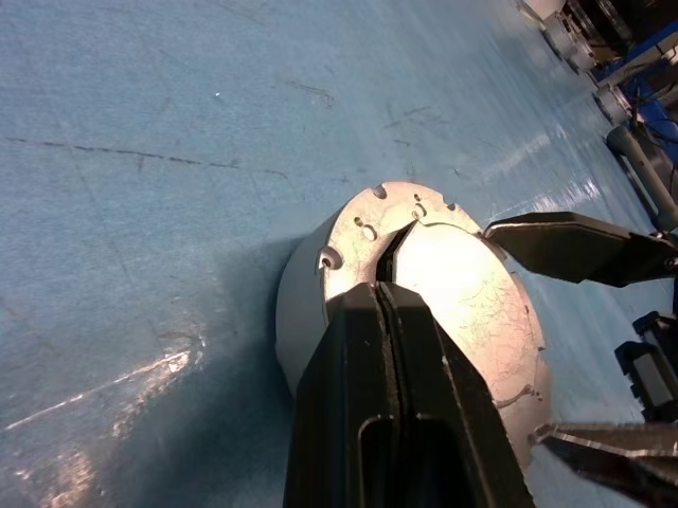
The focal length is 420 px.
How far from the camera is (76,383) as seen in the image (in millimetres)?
91

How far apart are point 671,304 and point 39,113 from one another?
22.70 inches

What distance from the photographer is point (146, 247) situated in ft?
0.38

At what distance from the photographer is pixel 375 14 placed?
0.28 m

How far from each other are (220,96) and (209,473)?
5.05 inches

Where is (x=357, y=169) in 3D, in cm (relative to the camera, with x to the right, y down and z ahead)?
(0.8, -4.0, 19.3)

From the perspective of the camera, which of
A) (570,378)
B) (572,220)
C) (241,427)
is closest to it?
(241,427)

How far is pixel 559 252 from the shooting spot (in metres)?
0.17

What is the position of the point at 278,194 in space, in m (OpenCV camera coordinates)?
(-0.023, -0.023, 0.155)

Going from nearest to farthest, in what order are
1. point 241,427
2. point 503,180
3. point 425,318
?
point 425,318 < point 241,427 < point 503,180

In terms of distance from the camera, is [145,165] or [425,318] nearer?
[425,318]

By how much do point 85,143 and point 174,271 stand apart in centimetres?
4.4

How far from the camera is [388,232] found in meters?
0.12

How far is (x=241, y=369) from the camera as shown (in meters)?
0.12

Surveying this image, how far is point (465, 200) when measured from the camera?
0.815ft

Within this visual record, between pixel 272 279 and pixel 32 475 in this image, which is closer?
pixel 32 475

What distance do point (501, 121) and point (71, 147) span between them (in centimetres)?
32.7

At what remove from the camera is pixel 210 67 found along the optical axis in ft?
0.53

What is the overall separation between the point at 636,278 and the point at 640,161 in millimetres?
588

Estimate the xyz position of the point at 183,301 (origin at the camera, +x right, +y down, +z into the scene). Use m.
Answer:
(-0.043, 0.013, 0.114)

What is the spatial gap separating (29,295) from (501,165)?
0.29 metres

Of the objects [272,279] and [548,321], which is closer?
[272,279]

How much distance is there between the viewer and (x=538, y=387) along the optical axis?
125mm
